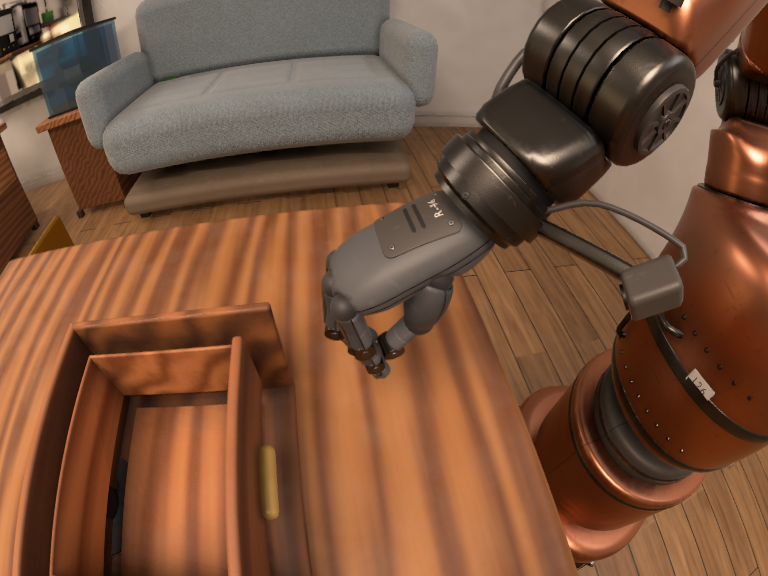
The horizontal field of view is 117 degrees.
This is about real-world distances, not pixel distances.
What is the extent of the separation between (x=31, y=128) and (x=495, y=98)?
3774 mm

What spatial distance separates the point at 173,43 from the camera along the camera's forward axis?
1.791 m

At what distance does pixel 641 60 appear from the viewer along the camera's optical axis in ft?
0.350

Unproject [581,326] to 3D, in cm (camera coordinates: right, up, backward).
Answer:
(82.8, -16.1, -142.9)

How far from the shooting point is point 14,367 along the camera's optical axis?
315mm

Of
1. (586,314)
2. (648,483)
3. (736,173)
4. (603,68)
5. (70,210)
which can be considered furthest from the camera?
(70,210)

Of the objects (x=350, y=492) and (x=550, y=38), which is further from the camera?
(x=350, y=492)

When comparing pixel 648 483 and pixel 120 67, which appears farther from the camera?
pixel 120 67

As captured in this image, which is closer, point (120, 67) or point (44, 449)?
point (44, 449)

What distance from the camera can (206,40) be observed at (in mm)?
1844

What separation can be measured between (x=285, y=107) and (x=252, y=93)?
0.187 metres

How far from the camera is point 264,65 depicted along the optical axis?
1.949 m

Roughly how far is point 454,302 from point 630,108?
1.046 feet

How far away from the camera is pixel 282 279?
0.440m

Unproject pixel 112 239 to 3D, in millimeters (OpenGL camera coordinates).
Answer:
(-437, 78, -495)

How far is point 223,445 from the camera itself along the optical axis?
0.280m

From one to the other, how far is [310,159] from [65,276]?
1705 mm

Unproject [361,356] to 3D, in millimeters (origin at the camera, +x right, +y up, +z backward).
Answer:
(-13, -39, -213)

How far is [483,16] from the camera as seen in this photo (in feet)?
7.369

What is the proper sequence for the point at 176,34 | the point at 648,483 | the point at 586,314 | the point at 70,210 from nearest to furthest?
the point at 648,483 → the point at 586,314 → the point at 176,34 → the point at 70,210

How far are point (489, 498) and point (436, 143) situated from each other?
2660 mm

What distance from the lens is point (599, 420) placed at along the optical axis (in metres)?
0.614

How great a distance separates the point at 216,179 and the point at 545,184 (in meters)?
2.029
